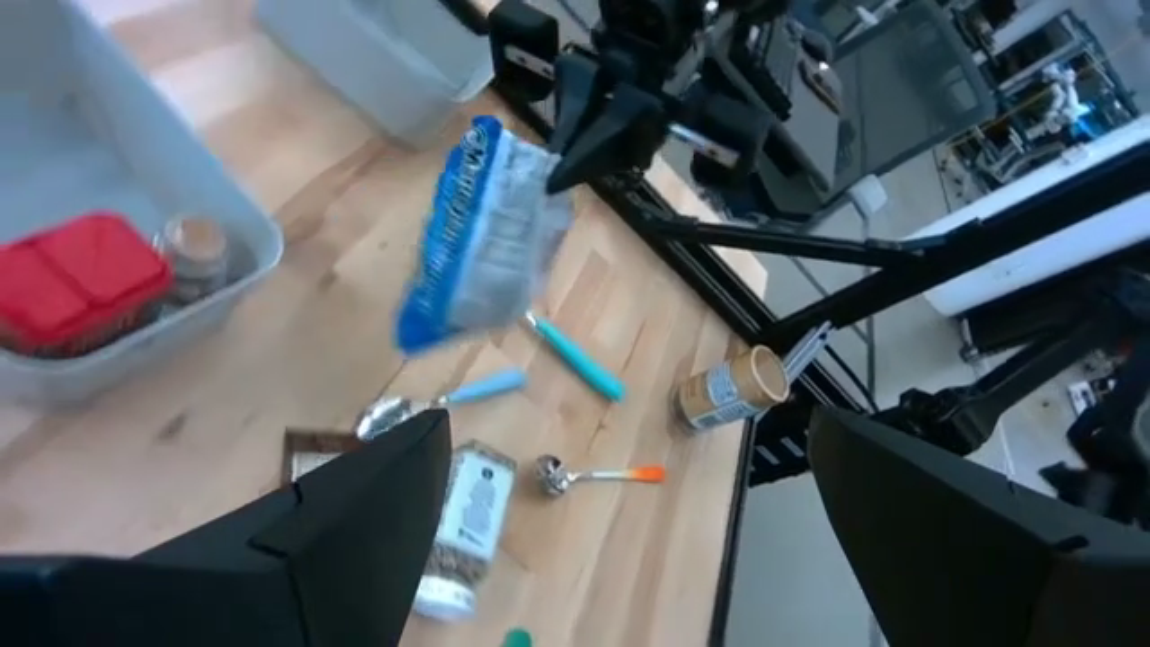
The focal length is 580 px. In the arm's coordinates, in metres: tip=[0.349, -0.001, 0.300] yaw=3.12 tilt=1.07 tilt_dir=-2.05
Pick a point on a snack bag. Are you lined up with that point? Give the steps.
Snack bag: at (496, 221)
Spot straight below the gripper: (246, 600)
Error right in the image ≈ 0.040 m
Error up in the image ≈ 0.175 m
Image right, in the arm's axes = (cos(yaw), sin(yaw)) = (cos(3.12), sin(3.12)) = (-1.000, 0.022)
Image up, in the arm's axes = (-sin(yaw), cos(yaw)) = (-0.022, -1.000)
Move = error right × image right + error up × image up = 0.040 × (-1.000, 0.022) + 0.175 × (-0.022, -1.000) = (-0.044, -0.174) m
Target = tip + move = (0.349, -0.001) + (-0.044, -0.174) = (0.305, -0.175) m
Length of the move = √((-0.044)² + (-0.174)²) = 0.179 m
Lined up (within 0.02 m)? 0.179 ≥ 0.02, so no
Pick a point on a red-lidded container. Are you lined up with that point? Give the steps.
Red-lidded container: at (85, 275)
Spot straight below the gripper: (246, 600)
Error right in the image ≈ -0.119 m
Error up in the image ≈ 0.116 m
Image right, in the arm's axes = (cos(yaw), sin(yaw)) = (cos(3.12), sin(3.12)) = (-1.000, 0.022)
Image up, in the arm's axes = (-sin(yaw), cos(yaw)) = (-0.022, -1.000)
Move = error right × image right + error up × image up = -0.119 × (-1.000, 0.022) + 0.116 × (-0.022, -1.000) = (0.116, -0.119) m
Target = tip + move = (0.349, -0.001) + (0.116, -0.119) = (0.465, -0.120) m
Length of the move = √(0.116² + (-0.119)²) = 0.166 m
Lined up (within 0.02 m)? 0.166 ≥ 0.02, so no
